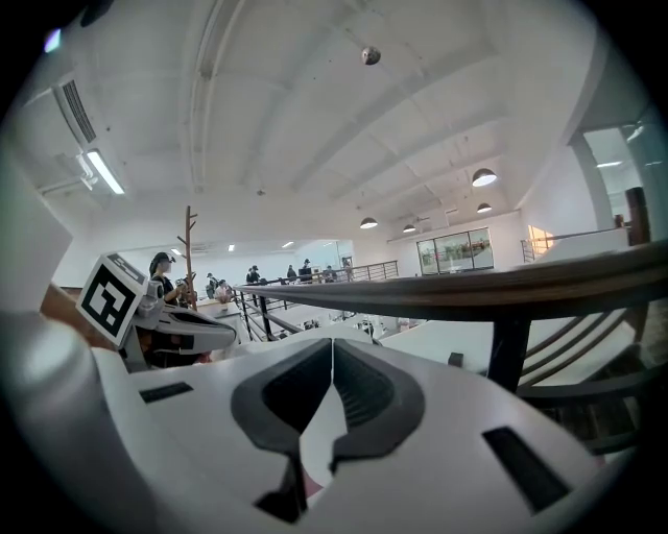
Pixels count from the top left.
[request] Range to the spot at (219, 174)?
Options: 164 centimetres | 54 centimetres | 287 centimetres | 94 centimetres
[reply] 287 centimetres
[request] please estimate depth for the spot at (311, 169)
Options: 360 centimetres | 758 centimetres
[reply] 360 centimetres
[request] Can you see whether the spot at (237, 160) or the spot at (228, 305) is farther from the camera?
Options: the spot at (237, 160) | the spot at (228, 305)
[reply] the spot at (237, 160)
